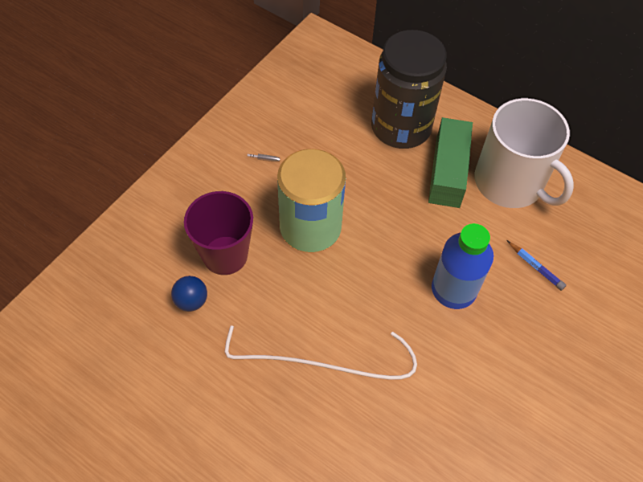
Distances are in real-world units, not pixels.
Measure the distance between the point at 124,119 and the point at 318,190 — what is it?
53.86 inches

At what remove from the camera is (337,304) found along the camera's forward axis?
0.821 m

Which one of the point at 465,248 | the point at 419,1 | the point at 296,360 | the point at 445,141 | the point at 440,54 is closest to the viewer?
the point at 465,248

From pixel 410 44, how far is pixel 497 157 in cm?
16.6

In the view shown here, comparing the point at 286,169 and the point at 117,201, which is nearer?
the point at 286,169

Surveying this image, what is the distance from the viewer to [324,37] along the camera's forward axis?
103.6 cm

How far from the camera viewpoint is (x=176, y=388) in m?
0.767

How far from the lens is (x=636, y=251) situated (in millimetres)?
866

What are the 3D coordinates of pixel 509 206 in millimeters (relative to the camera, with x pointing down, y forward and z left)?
(-42, 892, -232)

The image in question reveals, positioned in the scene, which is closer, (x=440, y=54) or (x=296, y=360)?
(x=296, y=360)

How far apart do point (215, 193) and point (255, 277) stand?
0.110 meters

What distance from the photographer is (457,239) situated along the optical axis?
751 mm

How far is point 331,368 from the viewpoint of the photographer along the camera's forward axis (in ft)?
2.558

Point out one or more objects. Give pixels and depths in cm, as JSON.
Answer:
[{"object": "block", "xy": [451, 163], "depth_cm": 87.5}, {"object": "ball", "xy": [189, 293], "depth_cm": 78.3}]

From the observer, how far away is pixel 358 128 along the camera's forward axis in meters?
0.952

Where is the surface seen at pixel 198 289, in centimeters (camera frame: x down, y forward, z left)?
(5.3, 78.8, 13.3)

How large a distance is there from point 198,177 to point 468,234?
35.5 cm

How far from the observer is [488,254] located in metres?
0.750
